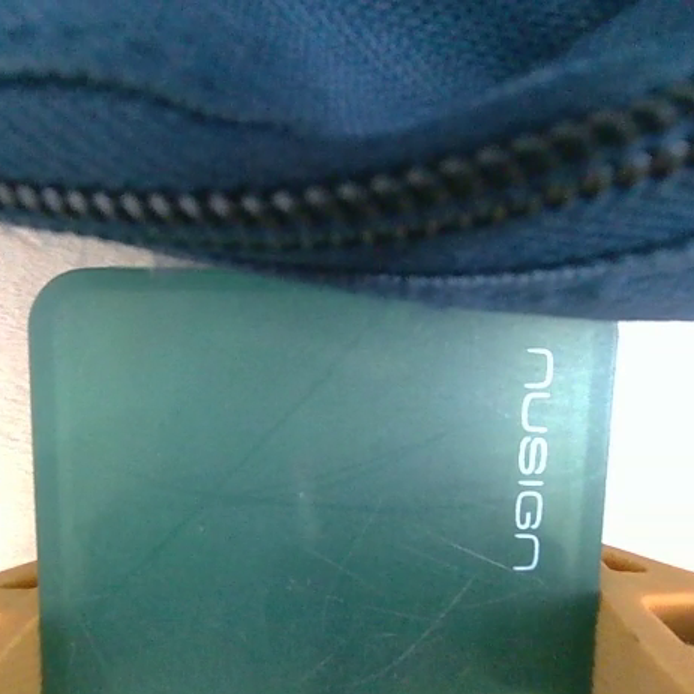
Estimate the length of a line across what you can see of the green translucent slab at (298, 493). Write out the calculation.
True size ≈ 6.4 cm
Endpoints: (36, 493), (604, 493)
Apparent size = 604 - 36 = 568 px
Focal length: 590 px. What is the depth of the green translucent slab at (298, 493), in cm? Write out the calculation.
Distance = focal length · true size / apparent size = 590 · 6.4 / 568 = 6.6 cm
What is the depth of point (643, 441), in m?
0.094
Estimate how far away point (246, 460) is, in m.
0.065
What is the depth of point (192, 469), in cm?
6.5
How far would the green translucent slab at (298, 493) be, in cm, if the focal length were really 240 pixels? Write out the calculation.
Distance = focal length · true size / apparent size = 240 · 6.4 / 568 = 2.7 cm
